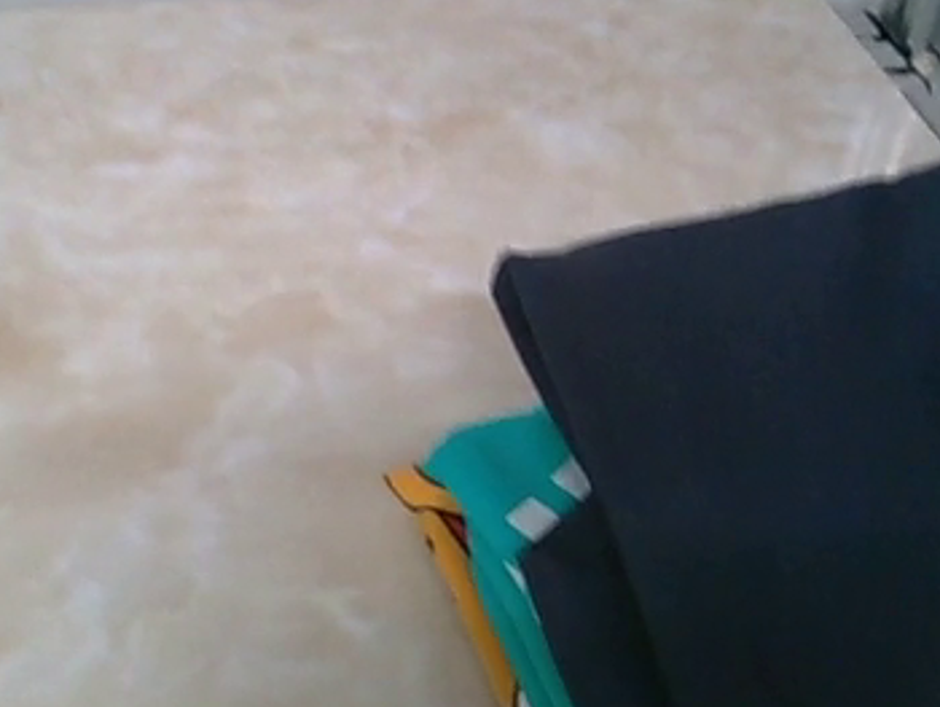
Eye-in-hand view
The way the navy t-shirt seen at (922, 487) must go, vertically in the frame, to land at the yellow-orange t-shirt seen at (476, 625) is down.
In this photo, the way the navy t-shirt seen at (922, 487) must go, left or right, to reach the yellow-orange t-shirt seen at (476, 625) is left.
